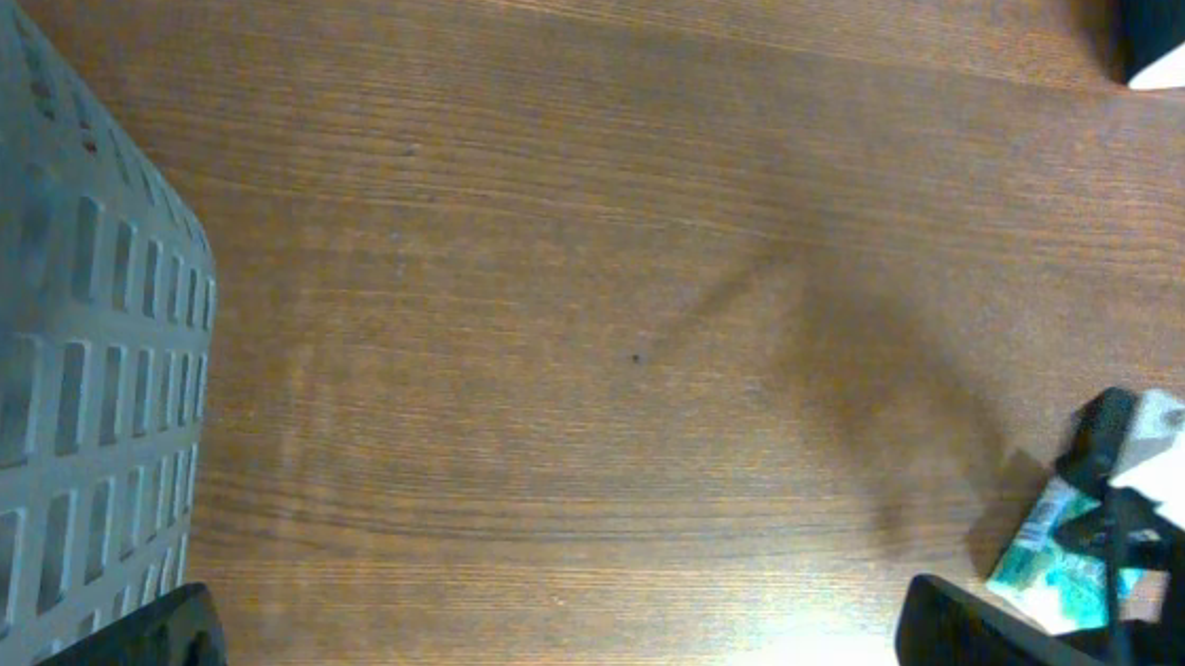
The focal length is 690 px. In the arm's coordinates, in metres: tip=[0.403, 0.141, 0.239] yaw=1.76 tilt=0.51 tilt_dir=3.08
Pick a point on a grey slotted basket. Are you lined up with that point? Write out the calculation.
Grey slotted basket: at (51, 267)
Going straight down, the gripper lands at: (494, 463)
Gap right in the picture ≈ -0.104 m
Gap up in the picture ≈ 0.059 m
Picture right, in the arm's axes = (cos(yaw), sin(yaw)) = (cos(1.76), sin(1.76)) = (-0.188, 0.982)
Picture up, in the arm's axes = (-sin(yaw), cos(yaw)) = (-0.982, -0.188)
Move = gap right × picture right + gap up × picture up = -0.104 × (-0.188, 0.982) + 0.059 × (-0.982, -0.188) = (-0.038, -0.113) m
Goal = tip + move = (0.403, 0.141) + (-0.038, -0.113) = (0.365, 0.028) m
Length of the move = √((-0.038)² + (-0.113)²) = 0.119 m
Lined up (within 0.02 m)? 0.119 ≥ 0.02, so no
